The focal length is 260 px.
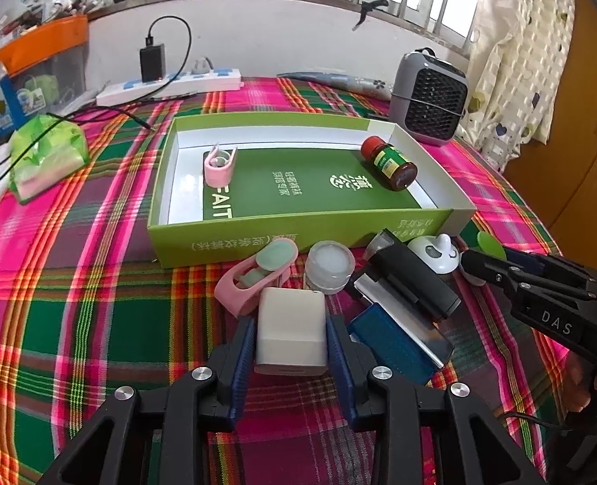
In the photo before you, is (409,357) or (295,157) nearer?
(409,357)

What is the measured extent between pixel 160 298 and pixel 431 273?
15.6 cm

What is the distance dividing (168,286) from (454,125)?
41.1 cm

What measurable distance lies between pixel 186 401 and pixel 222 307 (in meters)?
0.07

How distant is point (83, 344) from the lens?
0.10 metres

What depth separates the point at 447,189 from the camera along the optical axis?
0.703 feet

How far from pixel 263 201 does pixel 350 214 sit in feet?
0.24

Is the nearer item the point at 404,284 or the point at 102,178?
the point at 404,284

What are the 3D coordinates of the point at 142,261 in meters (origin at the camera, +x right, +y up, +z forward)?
(-0.097, -0.011, 0.143)

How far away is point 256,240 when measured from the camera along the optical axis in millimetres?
145

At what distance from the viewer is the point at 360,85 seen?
442 millimetres

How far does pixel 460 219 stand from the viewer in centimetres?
19.0

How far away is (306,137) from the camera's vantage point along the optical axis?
0.848ft

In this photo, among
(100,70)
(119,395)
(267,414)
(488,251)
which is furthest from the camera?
(100,70)

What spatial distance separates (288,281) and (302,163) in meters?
0.13

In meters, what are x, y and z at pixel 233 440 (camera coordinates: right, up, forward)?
(-0.028, -0.088, 0.090)

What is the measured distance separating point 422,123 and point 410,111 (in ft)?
0.09

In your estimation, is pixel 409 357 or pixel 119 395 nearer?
pixel 119 395

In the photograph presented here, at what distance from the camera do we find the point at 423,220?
0.17 m

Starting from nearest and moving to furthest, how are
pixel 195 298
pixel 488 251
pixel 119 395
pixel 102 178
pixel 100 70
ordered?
pixel 119 395 → pixel 195 298 → pixel 488 251 → pixel 102 178 → pixel 100 70

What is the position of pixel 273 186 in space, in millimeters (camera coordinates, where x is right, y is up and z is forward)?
(-20, 45, 205)

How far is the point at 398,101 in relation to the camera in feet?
0.99

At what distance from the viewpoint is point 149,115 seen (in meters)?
0.29
